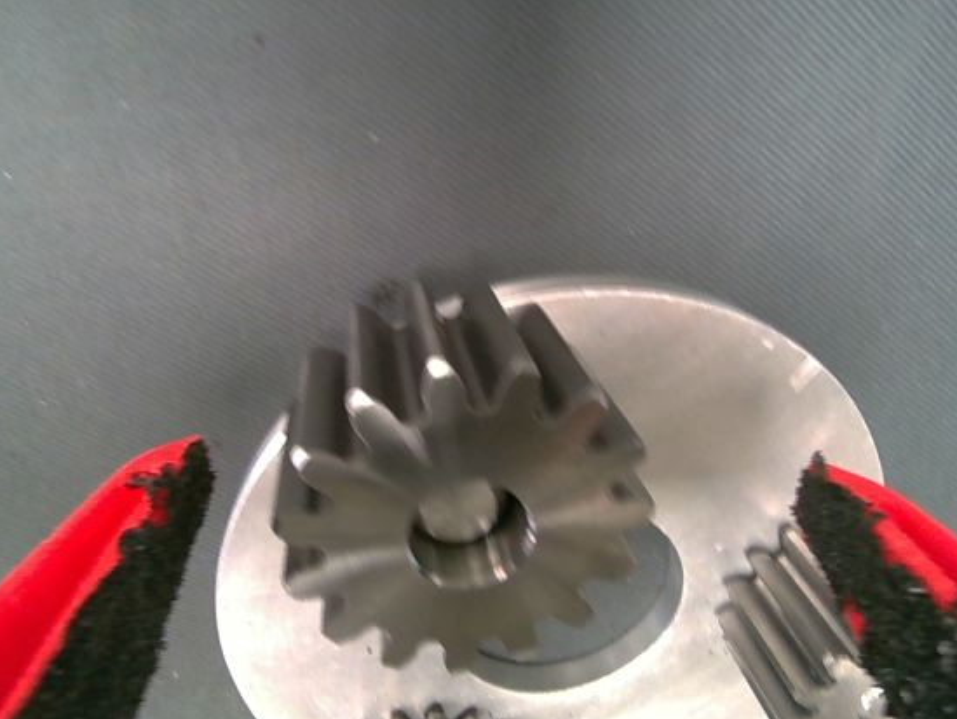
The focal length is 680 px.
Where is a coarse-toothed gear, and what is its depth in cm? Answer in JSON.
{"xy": [461, 487], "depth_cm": 8.0}
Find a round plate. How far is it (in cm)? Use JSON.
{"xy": [733, 409], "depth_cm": 11.8}
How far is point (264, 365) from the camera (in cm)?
11.9
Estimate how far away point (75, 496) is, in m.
0.12
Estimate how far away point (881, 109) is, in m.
0.11
